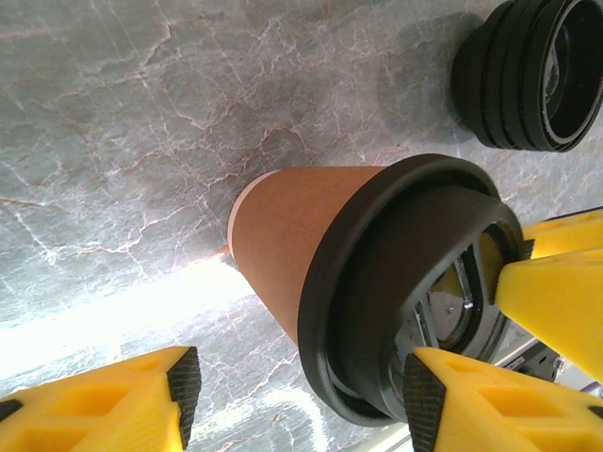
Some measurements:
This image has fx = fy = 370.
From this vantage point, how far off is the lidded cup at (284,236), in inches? Roughly 4.8 inches.
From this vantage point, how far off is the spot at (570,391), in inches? Roughly 2.7 inches.
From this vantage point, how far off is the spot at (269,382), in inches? Roughly 8.5 inches.
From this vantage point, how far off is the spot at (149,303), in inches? Roughly 6.6 inches.
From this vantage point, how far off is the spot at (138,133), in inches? Roughly 5.8 inches.
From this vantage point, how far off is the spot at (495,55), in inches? Roughly 8.0 inches.
